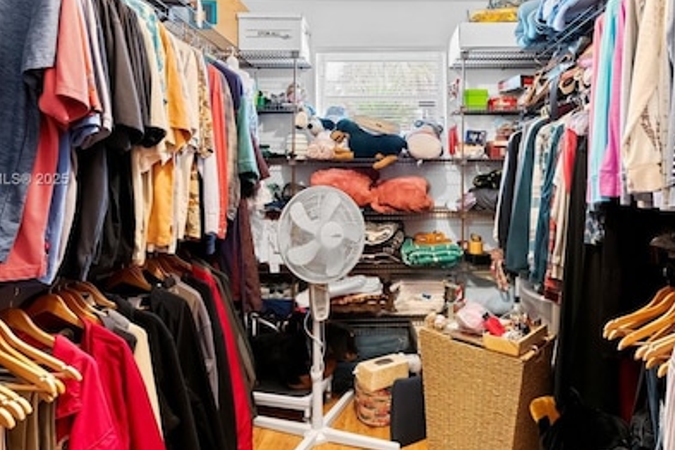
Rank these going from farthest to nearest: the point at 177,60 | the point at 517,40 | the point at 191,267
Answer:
the point at 517,40
the point at 191,267
the point at 177,60

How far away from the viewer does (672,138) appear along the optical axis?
0.98 m

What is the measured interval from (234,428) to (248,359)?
1.15 feet

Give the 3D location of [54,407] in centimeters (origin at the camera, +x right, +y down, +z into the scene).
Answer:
(-64, 41, 136)

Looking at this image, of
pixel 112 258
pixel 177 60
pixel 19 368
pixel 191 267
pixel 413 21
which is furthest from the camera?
pixel 413 21

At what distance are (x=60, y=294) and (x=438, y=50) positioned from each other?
278cm

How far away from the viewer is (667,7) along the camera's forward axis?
1.07m

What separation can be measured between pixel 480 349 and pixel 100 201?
1.49 meters

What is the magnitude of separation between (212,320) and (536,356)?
1.27m

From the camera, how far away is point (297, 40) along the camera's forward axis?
10.4 ft

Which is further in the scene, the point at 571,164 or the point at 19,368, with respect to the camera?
the point at 571,164

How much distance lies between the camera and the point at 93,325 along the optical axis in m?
1.54

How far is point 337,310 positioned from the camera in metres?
3.23

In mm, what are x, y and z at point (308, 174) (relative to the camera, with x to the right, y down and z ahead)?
(-180, -346, 3600)

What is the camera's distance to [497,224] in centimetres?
259

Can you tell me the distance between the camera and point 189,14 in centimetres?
258

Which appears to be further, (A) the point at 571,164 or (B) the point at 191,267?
(B) the point at 191,267

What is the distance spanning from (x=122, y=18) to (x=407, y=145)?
1991 millimetres

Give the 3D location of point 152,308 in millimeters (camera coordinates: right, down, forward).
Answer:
(-612, 273, 1918)

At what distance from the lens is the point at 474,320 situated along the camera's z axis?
2264 millimetres

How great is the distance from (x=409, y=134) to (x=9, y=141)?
2.41 m

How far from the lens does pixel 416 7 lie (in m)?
3.52

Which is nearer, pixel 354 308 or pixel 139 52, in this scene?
pixel 139 52
